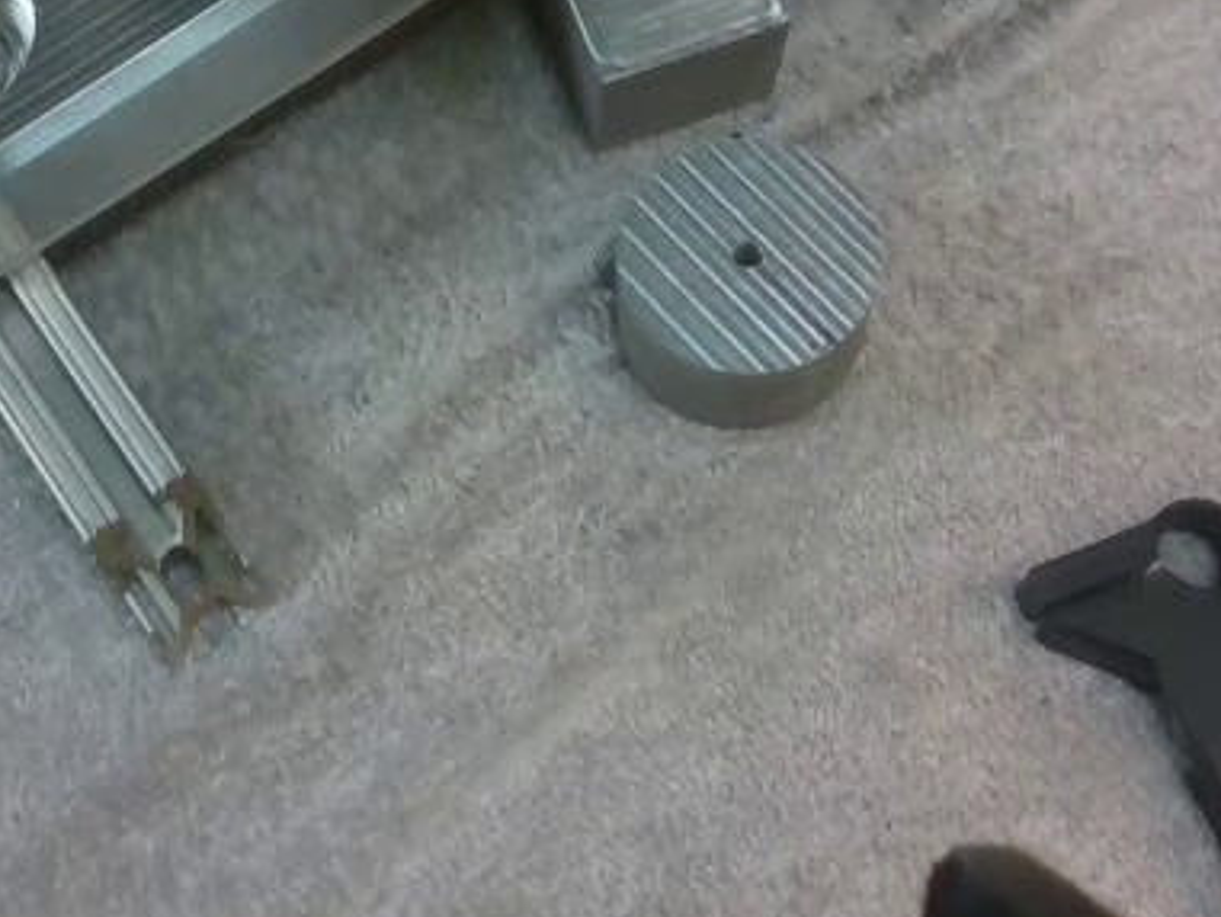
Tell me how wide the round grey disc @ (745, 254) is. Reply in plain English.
That'd be about 4.9cm.
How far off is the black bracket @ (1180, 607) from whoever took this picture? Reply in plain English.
35.4cm.
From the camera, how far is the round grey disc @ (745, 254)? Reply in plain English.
Looks like 37.0cm.
